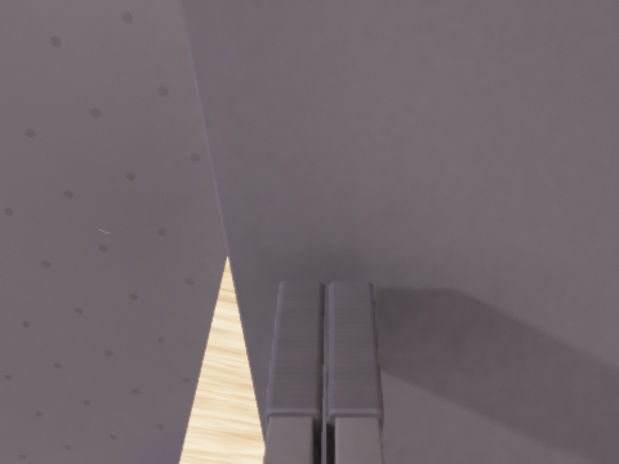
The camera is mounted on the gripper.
**Camera distance of the spot at pixel <249, 224>?**
13.3 cm

**Does the spot at pixel <32, 129> sit beyond the 25 cm mark from the camera? True or false?**
false

**Looking at this photo, what's the depth of the box at <484, 201>?**
12.7 cm

**Say which is nearer to the lens: the spot at pixel <613, 142> or the spot at pixel <204, 397>.**
the spot at pixel <613, 142>

**Estimate the camera's range to the spot at pixel <192, 88>.**
16.7 cm

**Work out whether the spot at pixel <38, 396> or the spot at pixel <227, 237> is the more distant one.**
the spot at pixel <38, 396>

**How far are the box at <484, 201> and the spot at pixel <613, 142> from each other?**
2.7 cm

**How far from the spot at pixel <249, 224> is the spot at pixel <32, 129>?**
8.1 cm

